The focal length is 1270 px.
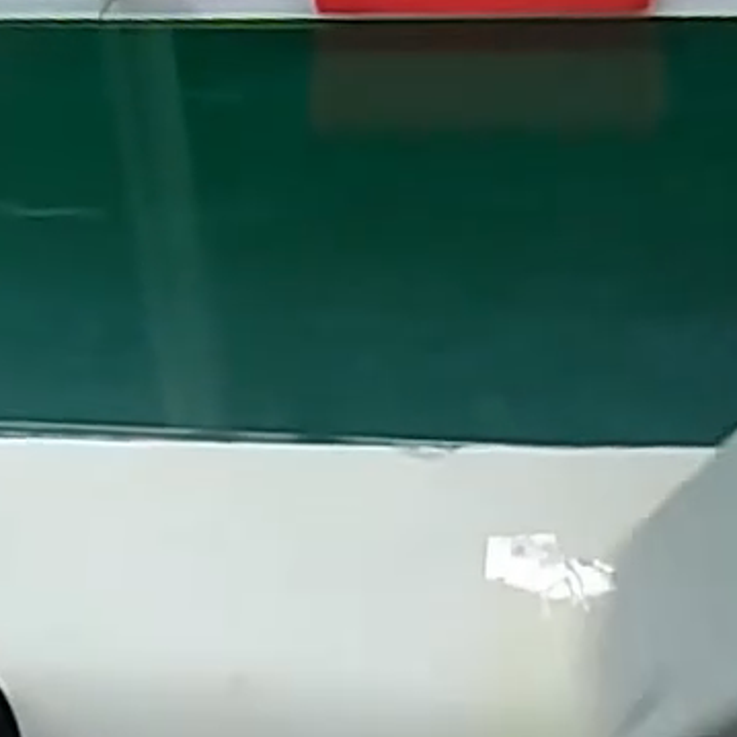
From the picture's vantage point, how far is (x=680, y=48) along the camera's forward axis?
0.986 meters

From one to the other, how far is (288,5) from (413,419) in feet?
1.333

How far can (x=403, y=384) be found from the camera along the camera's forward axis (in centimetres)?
113.9

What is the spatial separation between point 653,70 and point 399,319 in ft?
1.000

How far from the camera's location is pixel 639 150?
1.032 m

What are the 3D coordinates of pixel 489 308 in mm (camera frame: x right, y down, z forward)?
(106, -53, 1106)

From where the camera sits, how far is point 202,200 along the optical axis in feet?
3.396

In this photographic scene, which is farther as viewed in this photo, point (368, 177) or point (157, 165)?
point (368, 177)

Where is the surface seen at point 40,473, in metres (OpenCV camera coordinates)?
(-0.131, 0.041, 0.513)

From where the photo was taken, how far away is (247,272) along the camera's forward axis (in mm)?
1077

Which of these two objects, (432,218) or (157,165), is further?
(432,218)

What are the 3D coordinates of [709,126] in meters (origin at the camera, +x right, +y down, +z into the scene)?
(0.274, -0.194, 1.001)

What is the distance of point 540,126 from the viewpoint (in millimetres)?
1049

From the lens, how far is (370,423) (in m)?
1.147

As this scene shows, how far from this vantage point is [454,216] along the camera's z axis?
3.570 ft

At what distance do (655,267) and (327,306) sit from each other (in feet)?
0.929

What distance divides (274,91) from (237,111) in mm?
34

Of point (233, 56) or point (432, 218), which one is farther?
point (432, 218)

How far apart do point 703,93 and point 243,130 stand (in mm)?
372

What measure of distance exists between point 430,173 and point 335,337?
166 mm

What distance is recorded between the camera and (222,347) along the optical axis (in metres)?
1.094
